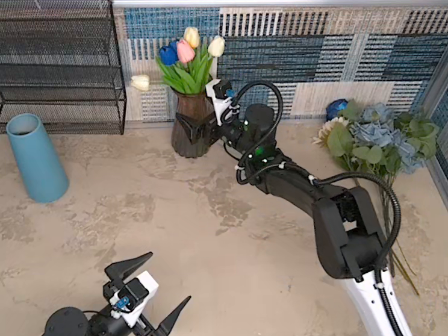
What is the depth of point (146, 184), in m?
1.128
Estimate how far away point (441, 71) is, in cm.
114.9
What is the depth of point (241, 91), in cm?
92.5
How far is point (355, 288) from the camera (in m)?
0.700
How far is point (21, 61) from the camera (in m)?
1.110
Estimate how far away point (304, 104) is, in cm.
125.5
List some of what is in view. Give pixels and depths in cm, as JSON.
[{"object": "pink tulip", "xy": [186, 79], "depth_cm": 99.4}, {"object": "blue tulip", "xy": [167, 59], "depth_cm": 95.8}, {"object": "teal ceramic vase", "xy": [45, 179], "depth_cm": 105.0}, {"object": "black wire shelf rack", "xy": [57, 62], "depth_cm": 112.1}]
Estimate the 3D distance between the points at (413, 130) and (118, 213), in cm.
70.1
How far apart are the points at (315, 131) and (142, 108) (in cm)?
46.5
